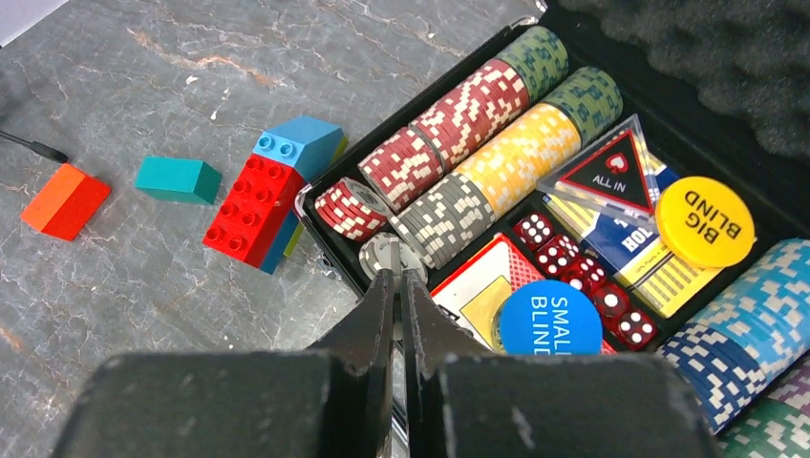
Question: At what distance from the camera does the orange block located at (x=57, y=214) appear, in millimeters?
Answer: 298 millimeters

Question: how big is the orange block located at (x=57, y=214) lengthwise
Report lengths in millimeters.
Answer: 50 millimeters

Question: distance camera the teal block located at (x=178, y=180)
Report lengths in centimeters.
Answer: 28.9 centimeters

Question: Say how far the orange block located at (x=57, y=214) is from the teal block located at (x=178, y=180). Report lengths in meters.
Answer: 0.097 meters

